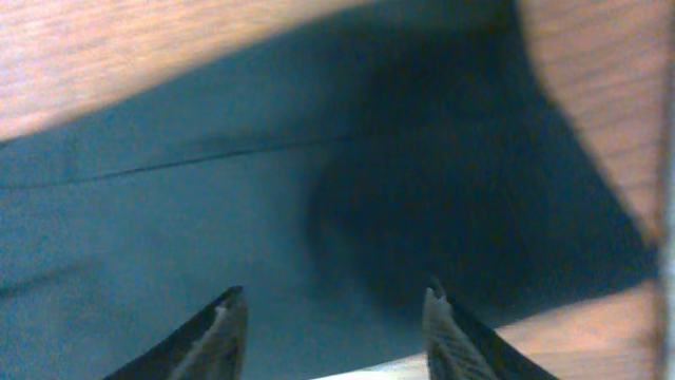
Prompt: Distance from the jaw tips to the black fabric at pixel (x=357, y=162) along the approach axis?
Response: 65 mm

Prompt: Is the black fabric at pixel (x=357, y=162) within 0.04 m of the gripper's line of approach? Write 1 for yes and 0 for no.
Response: 1

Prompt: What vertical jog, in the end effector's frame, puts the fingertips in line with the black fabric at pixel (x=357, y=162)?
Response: up 21 mm

